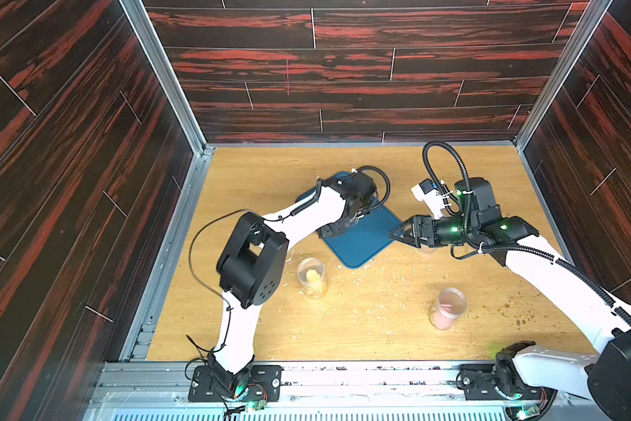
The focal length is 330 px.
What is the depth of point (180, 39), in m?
0.92
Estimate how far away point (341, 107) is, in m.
1.12
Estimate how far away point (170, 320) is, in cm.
84.3
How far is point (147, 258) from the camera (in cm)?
94.4
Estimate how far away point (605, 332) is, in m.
0.42
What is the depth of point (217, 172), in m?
1.16
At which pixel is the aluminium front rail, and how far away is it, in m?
(315, 390), 0.751 m
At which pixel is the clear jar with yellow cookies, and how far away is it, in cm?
(311, 272), 86.0 cm
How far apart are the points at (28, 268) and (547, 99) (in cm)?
137.0
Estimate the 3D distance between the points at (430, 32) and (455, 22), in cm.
6.7
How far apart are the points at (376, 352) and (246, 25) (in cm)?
89.9
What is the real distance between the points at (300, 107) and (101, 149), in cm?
56.3
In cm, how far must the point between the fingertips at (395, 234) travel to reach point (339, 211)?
18.0
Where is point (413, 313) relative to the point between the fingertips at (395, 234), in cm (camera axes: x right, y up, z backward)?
5.9, -21.6, -8.5
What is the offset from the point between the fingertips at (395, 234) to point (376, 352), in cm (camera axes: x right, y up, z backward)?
-4.1, -28.6, -3.0
